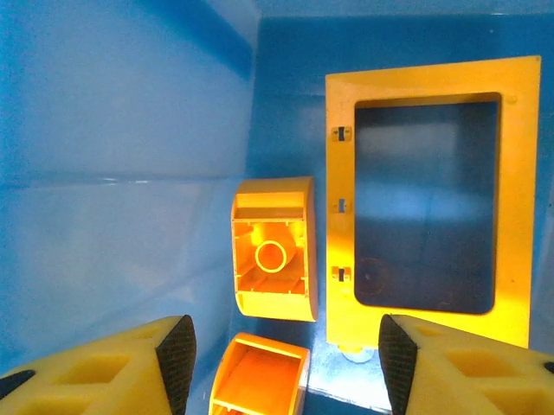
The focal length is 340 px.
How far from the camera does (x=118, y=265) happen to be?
95 mm

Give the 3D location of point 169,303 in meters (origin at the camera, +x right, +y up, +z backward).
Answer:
(-0.040, -0.034, -0.120)

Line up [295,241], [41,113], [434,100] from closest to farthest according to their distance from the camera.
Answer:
1. [41,113]
2. [434,100]
3. [295,241]

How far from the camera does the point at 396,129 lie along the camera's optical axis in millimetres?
136

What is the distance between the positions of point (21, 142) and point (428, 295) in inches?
5.59

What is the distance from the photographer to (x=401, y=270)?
5.54 inches

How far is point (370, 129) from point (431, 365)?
9.8 centimetres

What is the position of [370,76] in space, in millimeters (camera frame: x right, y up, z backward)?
(30, 44, -111)

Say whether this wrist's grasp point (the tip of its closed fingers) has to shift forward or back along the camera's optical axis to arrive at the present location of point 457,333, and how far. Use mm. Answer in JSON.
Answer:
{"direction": "back", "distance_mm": 18}

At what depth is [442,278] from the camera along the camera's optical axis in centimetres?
13.6

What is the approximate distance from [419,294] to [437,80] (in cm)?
8.3

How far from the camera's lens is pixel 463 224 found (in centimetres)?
13.3

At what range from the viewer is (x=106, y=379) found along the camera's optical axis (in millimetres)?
70

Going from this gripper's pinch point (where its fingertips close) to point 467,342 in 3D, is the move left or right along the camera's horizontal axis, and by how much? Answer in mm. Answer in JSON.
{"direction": "right", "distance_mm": 38}

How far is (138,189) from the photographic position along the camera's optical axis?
0.098 metres

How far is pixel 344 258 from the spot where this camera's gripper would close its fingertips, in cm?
3.7

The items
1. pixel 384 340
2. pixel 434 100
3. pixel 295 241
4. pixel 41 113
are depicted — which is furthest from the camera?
pixel 295 241

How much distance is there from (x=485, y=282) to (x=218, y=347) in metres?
0.118

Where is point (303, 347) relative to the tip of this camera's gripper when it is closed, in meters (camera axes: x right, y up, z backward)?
(0.009, -0.031, -0.063)

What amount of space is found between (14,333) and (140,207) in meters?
0.043

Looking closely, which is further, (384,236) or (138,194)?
(384,236)

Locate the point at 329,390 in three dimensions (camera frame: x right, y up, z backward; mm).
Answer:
(23, -85, -155)

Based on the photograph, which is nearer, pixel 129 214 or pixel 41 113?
pixel 41 113

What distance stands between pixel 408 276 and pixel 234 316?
0.275 ft

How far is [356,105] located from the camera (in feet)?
0.382

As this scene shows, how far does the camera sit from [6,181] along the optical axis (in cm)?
6.4

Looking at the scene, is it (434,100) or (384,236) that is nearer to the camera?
(434,100)
